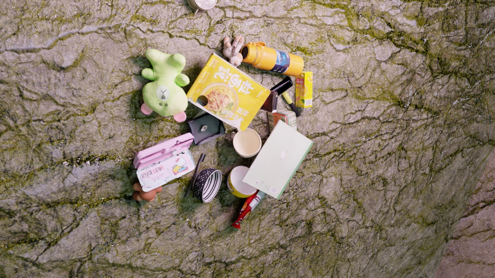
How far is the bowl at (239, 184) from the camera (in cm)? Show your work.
Opposite edges: (235, 167), (247, 197)
Actual span ~ 11.9 cm
Apparent span = sqrt((247 - 235)**2 + (197 - 167)**2) = 32 px
Focal length ~ 350 px
Depth = focal length * actual span / apparent span = 350 * 11.9 / 32 = 130.2 cm
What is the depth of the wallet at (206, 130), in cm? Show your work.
Opposite edges: (191, 134), (221, 120)
Actual span ~ 10.7 cm
Apparent span = sqrt((221 - 191)**2 + (134 - 120)**2) = 33 px
Depth = focal length * actual span / apparent span = 350 * 10.7 / 33 = 113.5 cm
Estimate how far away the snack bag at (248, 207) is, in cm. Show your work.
Opposite edges: (260, 190), (233, 226)
Actual span ~ 16.9 cm
Apparent span = sqrt((260 - 233)**2 + (226 - 190)**2) = 45 px
Depth = focal length * actual span / apparent span = 350 * 16.9 / 45 = 131.4 cm
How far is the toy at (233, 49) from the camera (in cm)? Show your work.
Opposite edges: (237, 35), (236, 66)
Actual span ~ 10.1 cm
Apparent span = sqrt((237 - 236)**2 + (66 - 35)**2) = 31 px
Depth = focal length * actual span / apparent span = 350 * 10.1 / 31 = 114.0 cm
